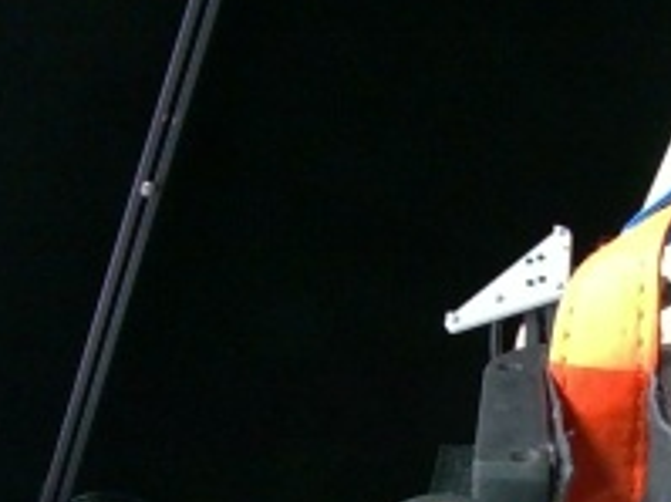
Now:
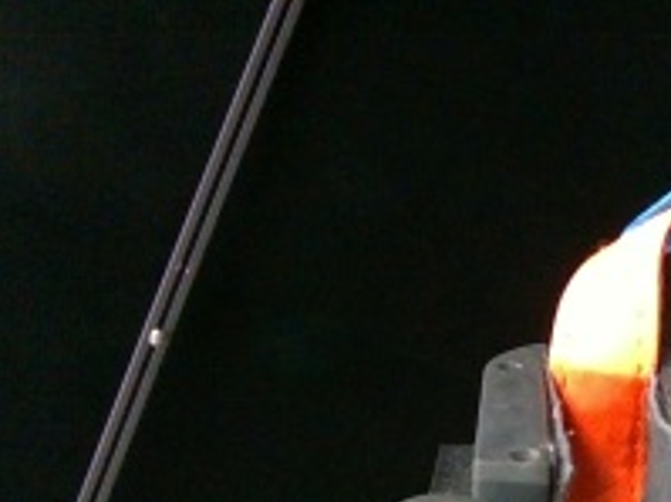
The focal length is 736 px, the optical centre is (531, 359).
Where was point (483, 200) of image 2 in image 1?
[474, 52]
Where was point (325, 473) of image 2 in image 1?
[324, 333]
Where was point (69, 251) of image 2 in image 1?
[57, 102]
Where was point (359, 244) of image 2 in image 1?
[347, 98]
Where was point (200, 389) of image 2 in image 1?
[197, 246]
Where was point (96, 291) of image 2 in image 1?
[87, 144]
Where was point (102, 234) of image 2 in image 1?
[89, 85]
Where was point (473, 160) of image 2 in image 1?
[462, 8]
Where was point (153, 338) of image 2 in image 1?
[146, 193]
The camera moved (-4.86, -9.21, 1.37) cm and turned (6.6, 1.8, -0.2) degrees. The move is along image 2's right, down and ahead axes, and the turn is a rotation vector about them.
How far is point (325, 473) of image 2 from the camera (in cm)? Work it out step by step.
In image 1: (324, 333)
Lens distortion: small
Corrected for the turn = (324, 333) rotated by (-6.6, -1.8, 0.2) degrees = (298, 417)
Shift in y = 417 − 473 = -56 px
Pixels from centre = 417 − 359 = 58 px
Depth = (focal length × move down − pixels from centre × move ahead) / shift = (736 × (-9.21) − 58 × 1.37) / (-56) = (-6778.56 − 79.46) / (-56) = -6858.02 / (-56) = 122.5 cm
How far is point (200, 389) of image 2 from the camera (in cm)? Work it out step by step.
In image 1: (197, 246)
Lens distortion: small
Corrected for the turn = (197, 246) rotated by (-6.6, -1.8, 0.2) degrees = (173, 329)
Shift in y = 329 − 389 = -60 px
Pixels from centre = 329 − 359 = -30 px
Depth = (focal length × move down − pixels from centre × move ahead) / shift = (736 × (-9.21) − (-30) × 1.37) / (-60) = (-6778.56 − (-41.1)) / (-60) = -6737.46 / (-60) = 112.3 cm
